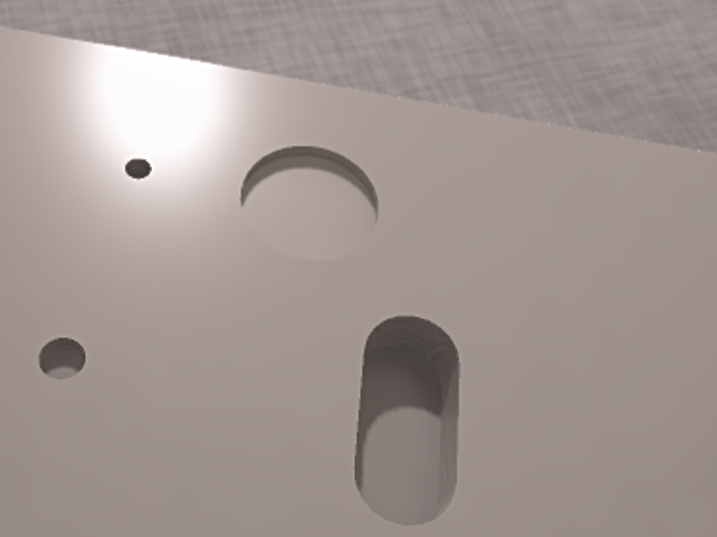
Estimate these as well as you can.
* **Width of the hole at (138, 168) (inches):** 0.2 inches
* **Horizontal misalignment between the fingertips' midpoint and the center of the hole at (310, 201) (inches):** 3.2 inches
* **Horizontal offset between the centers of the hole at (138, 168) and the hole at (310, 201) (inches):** 1.2 inches
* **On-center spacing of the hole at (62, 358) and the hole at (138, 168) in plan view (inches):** 1.5 inches
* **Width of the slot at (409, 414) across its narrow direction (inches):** 0.6 inches
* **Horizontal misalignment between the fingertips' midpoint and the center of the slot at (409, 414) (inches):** 1.9 inches
